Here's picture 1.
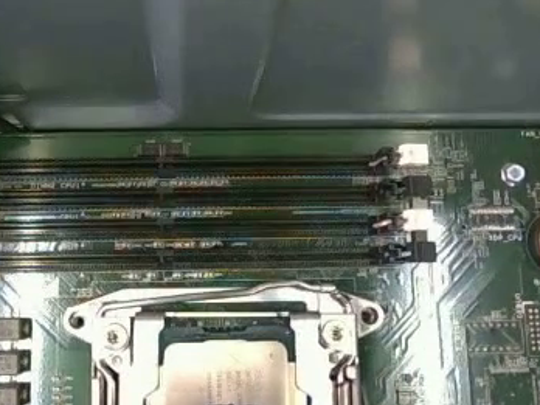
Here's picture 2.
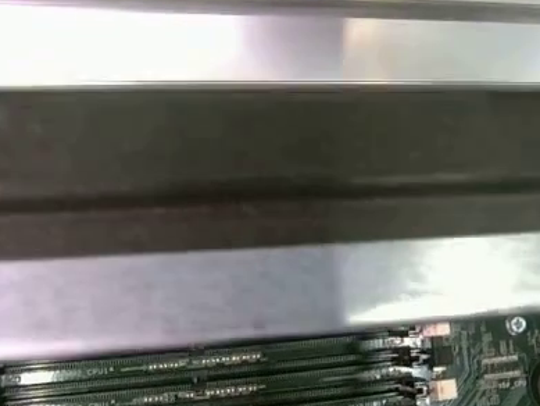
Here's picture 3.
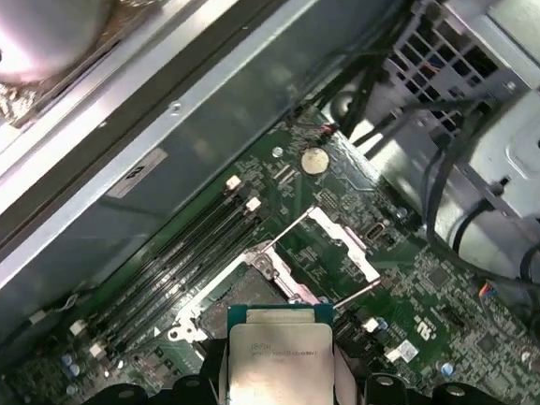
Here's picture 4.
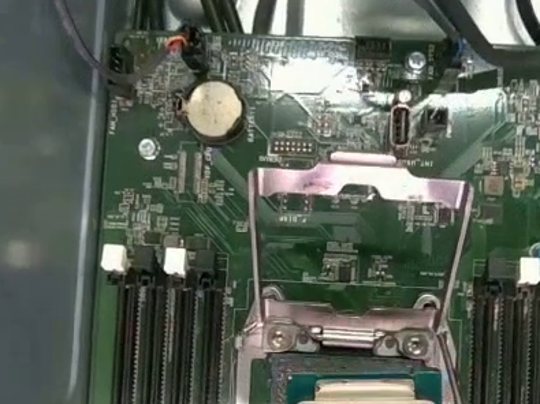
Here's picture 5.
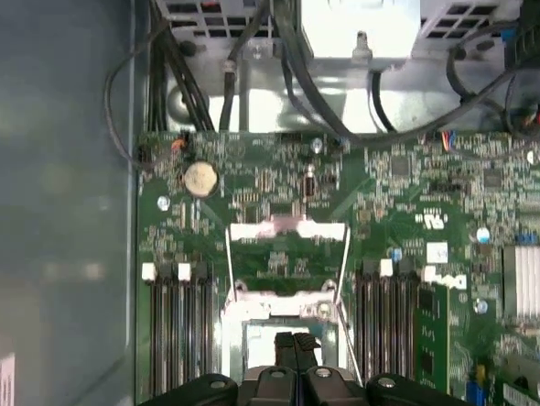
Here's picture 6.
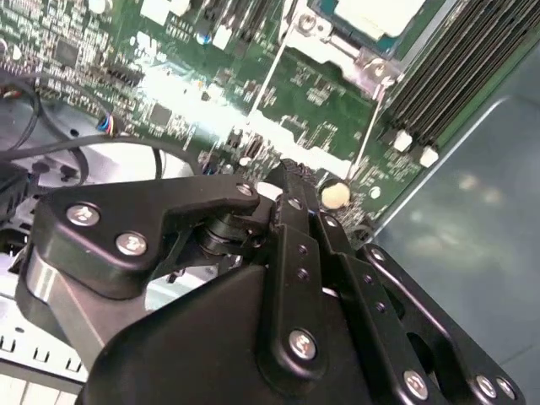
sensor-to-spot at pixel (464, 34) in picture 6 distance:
0.18 m.
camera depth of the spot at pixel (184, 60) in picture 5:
0.24 m.
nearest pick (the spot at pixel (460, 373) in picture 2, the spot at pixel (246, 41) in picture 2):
The spot at pixel (460, 373) in picture 2.
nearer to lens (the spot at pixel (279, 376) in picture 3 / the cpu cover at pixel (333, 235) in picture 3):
The spot at pixel (279, 376) in picture 3.
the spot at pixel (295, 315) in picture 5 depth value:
0.21 m.
